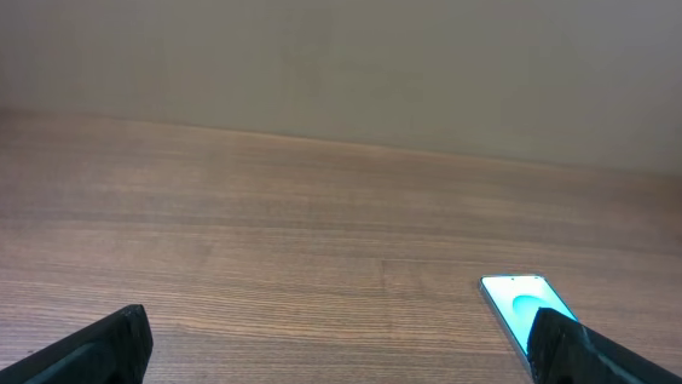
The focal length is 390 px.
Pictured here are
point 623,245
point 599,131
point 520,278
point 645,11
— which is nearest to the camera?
point 520,278

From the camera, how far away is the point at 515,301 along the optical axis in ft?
1.15

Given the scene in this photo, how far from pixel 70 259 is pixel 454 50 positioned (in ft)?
1.73

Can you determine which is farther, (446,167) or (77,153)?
(446,167)

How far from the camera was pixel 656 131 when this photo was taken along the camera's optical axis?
0.64 m

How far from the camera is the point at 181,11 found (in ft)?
1.75

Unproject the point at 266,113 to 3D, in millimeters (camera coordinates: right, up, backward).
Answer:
(-115, 122, -609)

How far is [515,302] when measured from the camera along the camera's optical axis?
1.142 feet

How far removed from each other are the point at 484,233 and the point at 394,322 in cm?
18.8

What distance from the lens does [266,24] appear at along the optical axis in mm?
544

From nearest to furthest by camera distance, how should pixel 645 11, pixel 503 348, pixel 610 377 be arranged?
pixel 610 377 < pixel 503 348 < pixel 645 11

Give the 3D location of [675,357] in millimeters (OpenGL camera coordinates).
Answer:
(282, -140, -325)

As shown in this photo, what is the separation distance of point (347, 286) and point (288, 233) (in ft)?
0.30

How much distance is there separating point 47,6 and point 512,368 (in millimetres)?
689

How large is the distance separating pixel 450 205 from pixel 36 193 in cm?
47.0

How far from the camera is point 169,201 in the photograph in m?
0.43

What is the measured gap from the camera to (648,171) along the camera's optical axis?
67.6 cm

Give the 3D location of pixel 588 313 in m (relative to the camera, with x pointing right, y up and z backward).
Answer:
(0.229, -0.112, -0.358)

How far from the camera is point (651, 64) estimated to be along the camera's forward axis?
1.899 ft

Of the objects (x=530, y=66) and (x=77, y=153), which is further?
(x=530, y=66)

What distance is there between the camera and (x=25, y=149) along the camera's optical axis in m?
0.49

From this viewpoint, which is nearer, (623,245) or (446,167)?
(623,245)

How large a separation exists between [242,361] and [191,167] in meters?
0.30
